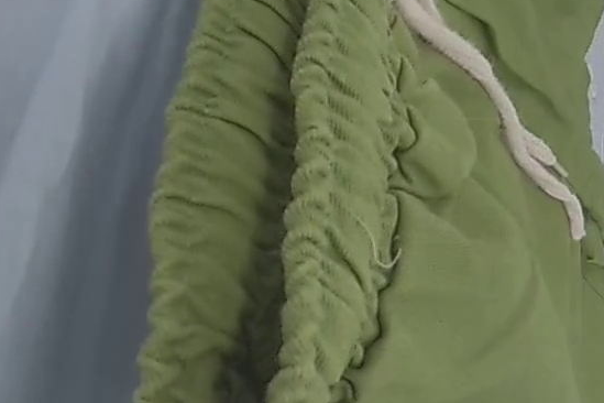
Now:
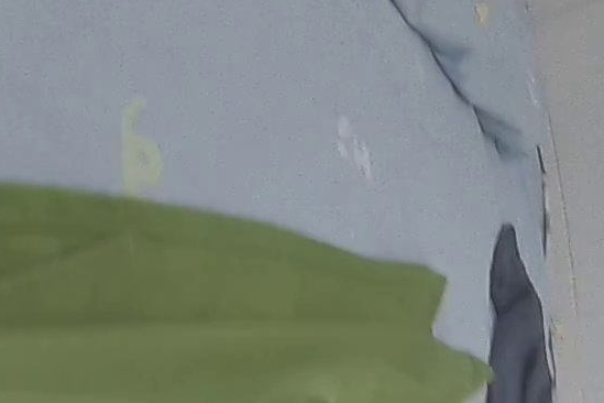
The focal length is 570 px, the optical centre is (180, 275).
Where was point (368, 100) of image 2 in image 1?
out of view
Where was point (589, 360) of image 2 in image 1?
out of view
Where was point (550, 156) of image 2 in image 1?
out of view
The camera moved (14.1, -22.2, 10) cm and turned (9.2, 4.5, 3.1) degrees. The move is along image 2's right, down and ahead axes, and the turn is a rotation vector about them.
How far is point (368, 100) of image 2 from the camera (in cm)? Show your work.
Match in image 1: out of view, so can't triangulate
Depth ≈ 40.5 cm
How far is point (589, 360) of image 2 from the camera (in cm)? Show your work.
Match in image 1: out of view, so can't triangulate
Depth ≈ 82.8 cm
